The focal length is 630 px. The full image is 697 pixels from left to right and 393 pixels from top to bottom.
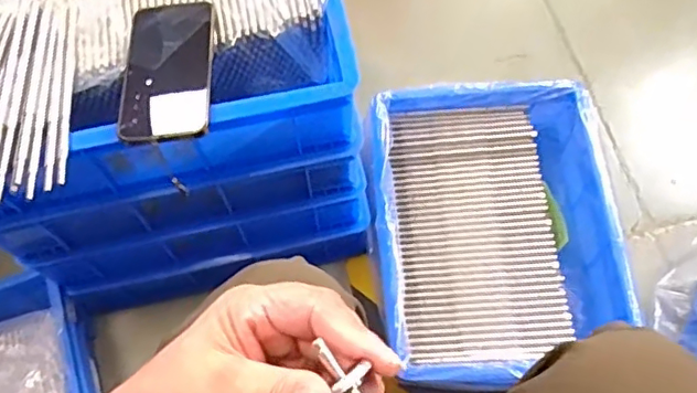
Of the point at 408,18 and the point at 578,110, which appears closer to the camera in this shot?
the point at 578,110

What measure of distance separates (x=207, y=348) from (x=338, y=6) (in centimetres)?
39.9

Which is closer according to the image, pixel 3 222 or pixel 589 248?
pixel 3 222

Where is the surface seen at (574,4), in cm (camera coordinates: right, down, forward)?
(39.7, -33.7, 111.8)

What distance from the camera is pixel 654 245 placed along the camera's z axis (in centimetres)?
90.2

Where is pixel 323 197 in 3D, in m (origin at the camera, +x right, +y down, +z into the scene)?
(-0.029, 0.001, 0.736)

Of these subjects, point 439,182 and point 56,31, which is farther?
point 439,182

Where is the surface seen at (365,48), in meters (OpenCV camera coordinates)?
(0.029, -0.251, 1.074)

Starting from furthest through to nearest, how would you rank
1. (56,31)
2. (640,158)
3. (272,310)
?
(640,158) > (56,31) > (272,310)

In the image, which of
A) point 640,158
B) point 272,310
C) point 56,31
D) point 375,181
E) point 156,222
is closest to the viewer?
point 272,310

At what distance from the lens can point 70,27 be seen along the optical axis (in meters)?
0.600

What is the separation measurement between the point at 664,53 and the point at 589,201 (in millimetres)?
397

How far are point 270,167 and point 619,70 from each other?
2.370 feet

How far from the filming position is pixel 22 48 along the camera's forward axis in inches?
22.78

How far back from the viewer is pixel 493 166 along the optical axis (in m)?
0.898

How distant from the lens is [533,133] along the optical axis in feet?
2.959

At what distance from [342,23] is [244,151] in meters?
0.156

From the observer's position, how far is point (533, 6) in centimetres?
108.3

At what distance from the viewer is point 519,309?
81.4 centimetres

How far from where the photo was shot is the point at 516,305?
81.6 centimetres

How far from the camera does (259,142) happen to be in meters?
0.624

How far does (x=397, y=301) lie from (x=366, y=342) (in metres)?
0.512

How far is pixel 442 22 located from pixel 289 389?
0.946 m
